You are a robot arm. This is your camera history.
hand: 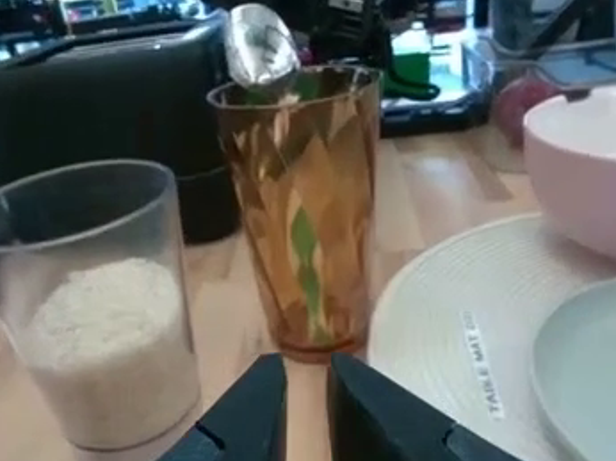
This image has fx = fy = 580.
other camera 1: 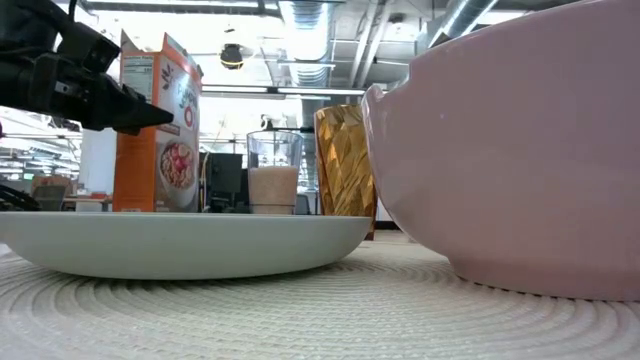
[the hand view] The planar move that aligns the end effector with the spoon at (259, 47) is 7 millimeters left and 68 millimeters up.
